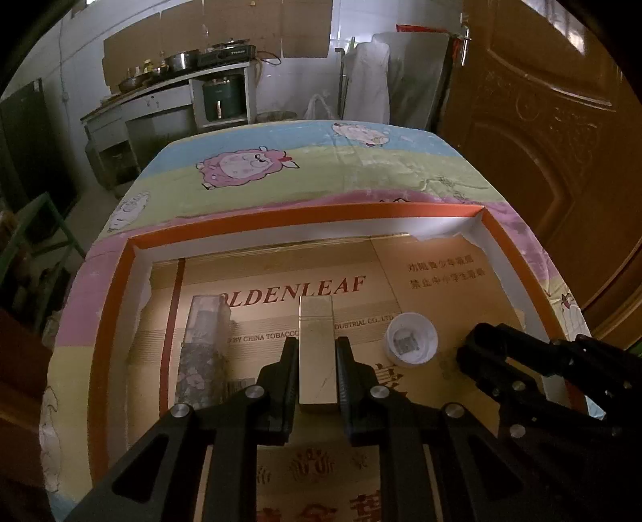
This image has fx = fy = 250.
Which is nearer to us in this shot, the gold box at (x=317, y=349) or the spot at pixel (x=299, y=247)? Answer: That would be the gold box at (x=317, y=349).
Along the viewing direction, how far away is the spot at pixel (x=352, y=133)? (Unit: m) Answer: The spot at pixel (x=352, y=133) sits about 0.343 metres away.
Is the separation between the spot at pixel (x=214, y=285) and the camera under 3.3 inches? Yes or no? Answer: no
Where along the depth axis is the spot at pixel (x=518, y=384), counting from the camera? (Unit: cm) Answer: It's about 7.7 centimetres away.
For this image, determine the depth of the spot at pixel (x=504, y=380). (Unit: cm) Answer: Maybe 8.7 centimetres.
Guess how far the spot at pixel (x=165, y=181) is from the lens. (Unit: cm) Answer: It's roughly 25.5 centimetres from the lens.
